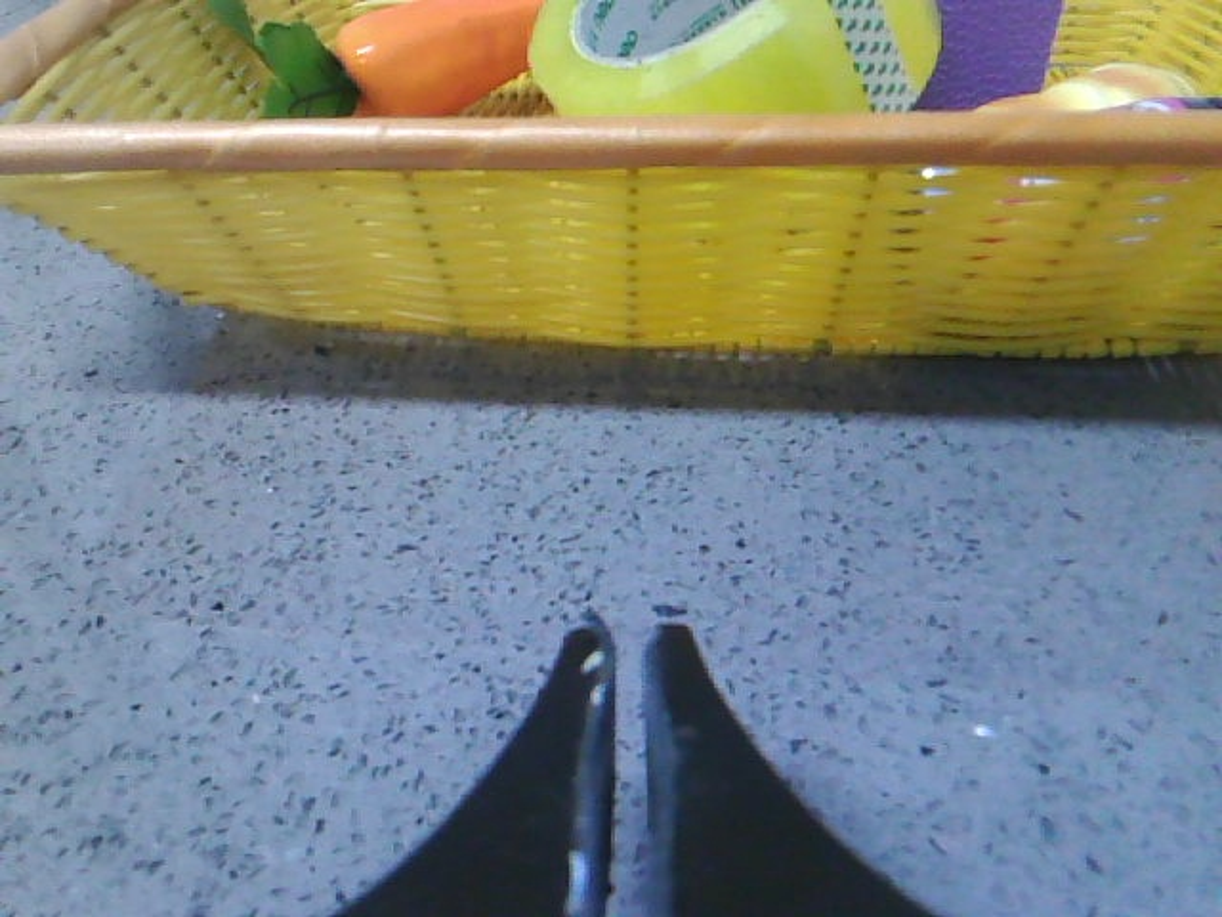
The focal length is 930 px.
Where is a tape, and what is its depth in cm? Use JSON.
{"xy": [728, 50], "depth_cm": 23.2}
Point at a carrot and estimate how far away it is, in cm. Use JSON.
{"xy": [442, 50], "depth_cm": 33.1}
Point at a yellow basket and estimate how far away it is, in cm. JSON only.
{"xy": [631, 249], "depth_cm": 20.3}
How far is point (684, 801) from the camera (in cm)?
7.7
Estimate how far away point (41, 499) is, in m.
0.208
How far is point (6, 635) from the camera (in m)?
0.181
